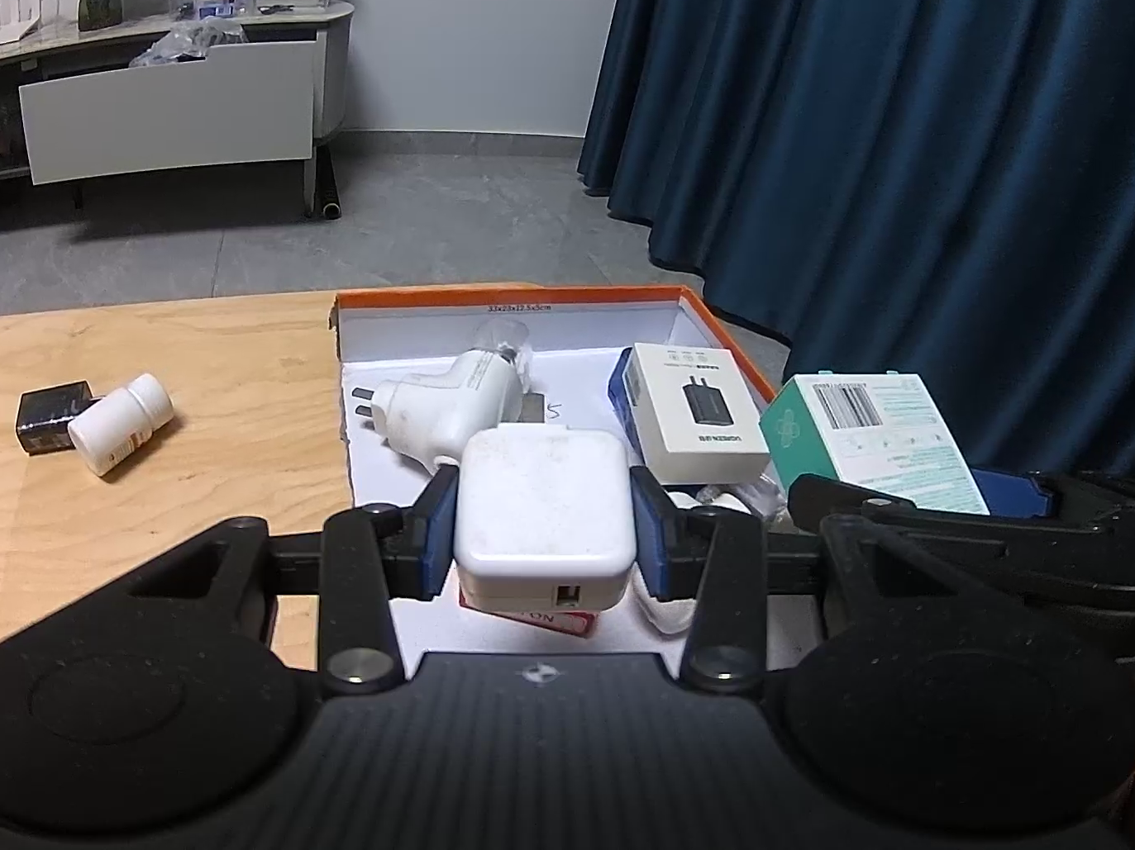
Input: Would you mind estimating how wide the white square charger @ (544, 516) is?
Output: 4cm
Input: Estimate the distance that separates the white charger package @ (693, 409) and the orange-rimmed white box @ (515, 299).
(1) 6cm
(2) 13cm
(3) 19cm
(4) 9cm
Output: 2
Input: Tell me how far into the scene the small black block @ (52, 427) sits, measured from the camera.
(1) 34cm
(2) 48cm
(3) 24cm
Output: 3
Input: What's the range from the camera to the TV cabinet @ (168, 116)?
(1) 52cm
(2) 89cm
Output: 2
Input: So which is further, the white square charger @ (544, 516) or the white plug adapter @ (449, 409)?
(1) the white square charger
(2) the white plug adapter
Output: 2
